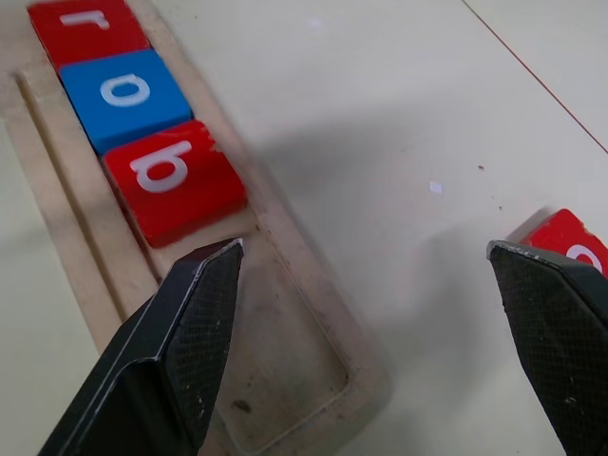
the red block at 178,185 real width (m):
0.03
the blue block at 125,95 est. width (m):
0.03
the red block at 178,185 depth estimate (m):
0.11
